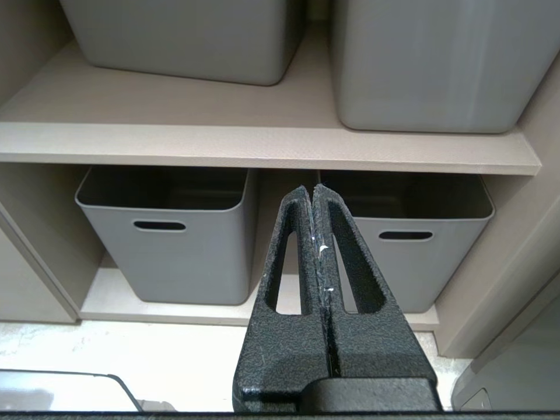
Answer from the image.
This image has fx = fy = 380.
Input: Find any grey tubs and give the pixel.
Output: <168, 245>
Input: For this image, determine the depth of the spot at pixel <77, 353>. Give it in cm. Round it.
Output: About 70 centimetres
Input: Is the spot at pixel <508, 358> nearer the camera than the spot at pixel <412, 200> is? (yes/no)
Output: Yes
